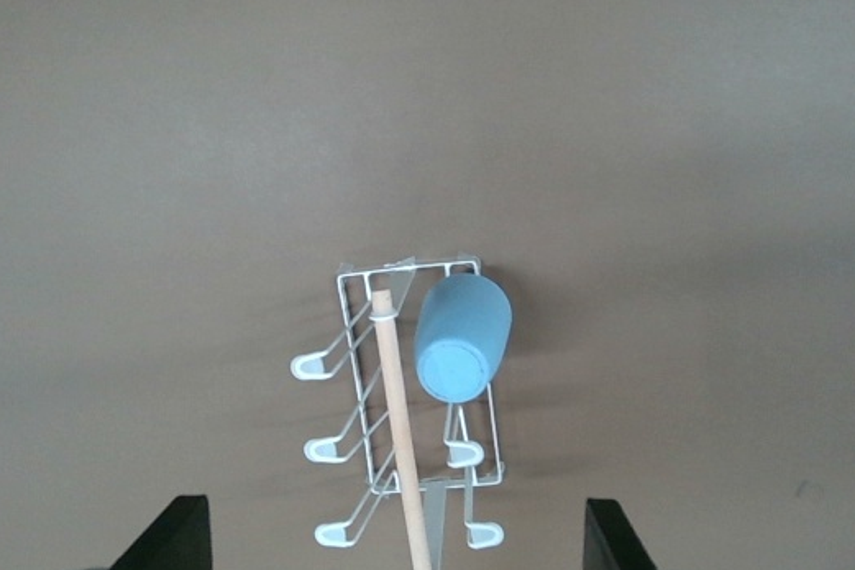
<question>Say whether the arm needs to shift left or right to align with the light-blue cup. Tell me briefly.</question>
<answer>The light-blue cup is positioned to the gripper's right.</answer>
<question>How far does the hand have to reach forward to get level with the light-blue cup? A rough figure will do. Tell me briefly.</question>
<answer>The axial distance from the jaws to the light-blue cup is 0.32 m.</answer>
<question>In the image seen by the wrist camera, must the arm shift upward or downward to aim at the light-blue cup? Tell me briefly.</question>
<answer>In the gripper's camera frame, the direction toward the light-blue cup is up.</answer>
